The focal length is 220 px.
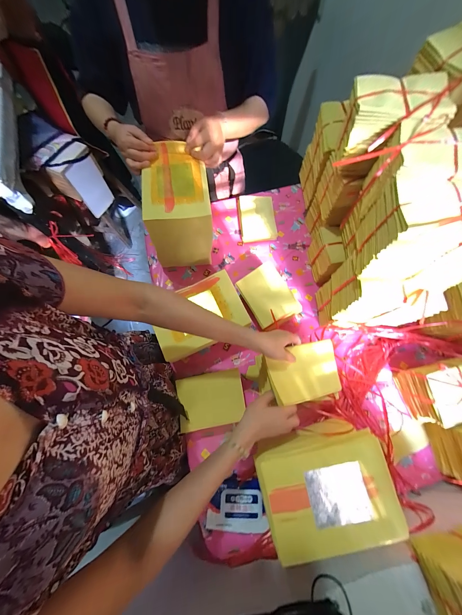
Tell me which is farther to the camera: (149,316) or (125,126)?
(125,126)

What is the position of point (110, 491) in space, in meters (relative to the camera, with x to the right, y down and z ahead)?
(-0.124, 0.190, 0.225)

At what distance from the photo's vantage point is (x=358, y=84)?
1.432 feet

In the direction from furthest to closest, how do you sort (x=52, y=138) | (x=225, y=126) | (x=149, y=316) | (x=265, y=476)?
(x=52, y=138) > (x=225, y=126) > (x=265, y=476) > (x=149, y=316)

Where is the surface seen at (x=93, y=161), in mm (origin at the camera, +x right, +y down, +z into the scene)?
(-672, -714, 1069)

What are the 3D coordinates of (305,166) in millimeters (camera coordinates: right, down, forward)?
(253, -481, 747)

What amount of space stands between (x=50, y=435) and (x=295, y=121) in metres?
1.87

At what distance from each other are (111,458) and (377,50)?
6.355 feet

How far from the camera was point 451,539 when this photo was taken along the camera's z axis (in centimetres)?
39.7

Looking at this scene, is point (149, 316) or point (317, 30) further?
point (317, 30)

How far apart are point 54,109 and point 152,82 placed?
0.87 m

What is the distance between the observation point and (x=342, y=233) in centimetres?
60.1

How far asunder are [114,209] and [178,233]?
135.2cm

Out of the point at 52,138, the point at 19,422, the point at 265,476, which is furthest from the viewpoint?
the point at 52,138

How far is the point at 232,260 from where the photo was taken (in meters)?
0.73

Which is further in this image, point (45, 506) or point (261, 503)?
point (261, 503)

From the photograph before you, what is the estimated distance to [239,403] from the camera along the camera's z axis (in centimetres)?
53.2

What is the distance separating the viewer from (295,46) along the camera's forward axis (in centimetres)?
100.3

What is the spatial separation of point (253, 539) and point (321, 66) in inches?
75.15

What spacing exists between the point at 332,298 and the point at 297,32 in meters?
1.24

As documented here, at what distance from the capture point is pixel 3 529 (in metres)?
0.15

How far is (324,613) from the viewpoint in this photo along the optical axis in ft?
1.18

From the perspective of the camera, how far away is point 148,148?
0.54 meters
